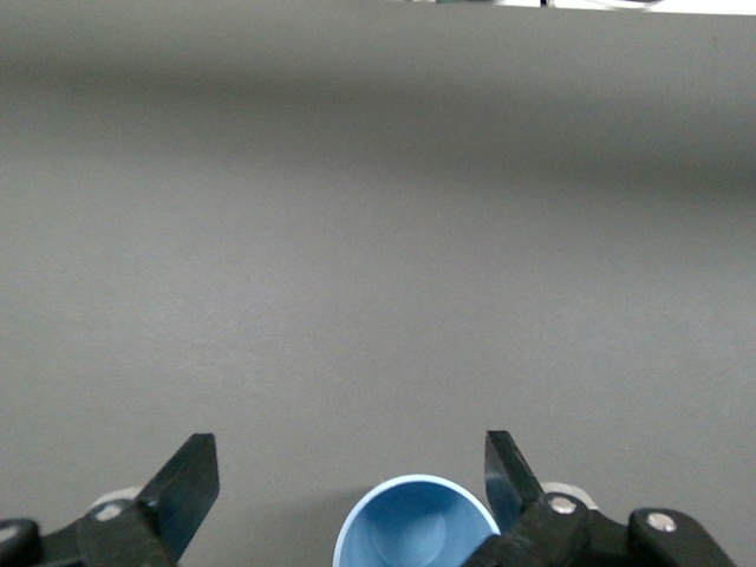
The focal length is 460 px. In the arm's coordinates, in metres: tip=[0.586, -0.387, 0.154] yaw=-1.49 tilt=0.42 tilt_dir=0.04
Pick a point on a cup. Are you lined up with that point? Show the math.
Cup: at (418, 520)
Where the gripper would land: (365, 455)
Offset right in the picture ≈ 0.034 m
Offset up in the picture ≈ -0.040 m
Picture right, in the arm's axes = (cos(yaw), sin(yaw)) = (cos(-1.49), sin(-1.49)) = (0.081, -0.997)
Picture up, in the arm's axes = (-sin(yaw), cos(yaw)) = (0.997, 0.081)
Move = offset right × picture right + offset up × picture up = 0.034 × (0.081, -0.997) + (-0.040) × (0.997, 0.081) = (-0.037, -0.037) m
New position = tip + move = (0.586, -0.387) + (-0.037, -0.037) = (0.549, -0.424) m
Length of the move = √((-0.037)² + (-0.037)²) = 0.052 m
Lined up (within 0.02 m)? 0.052 ≥ 0.02, so no
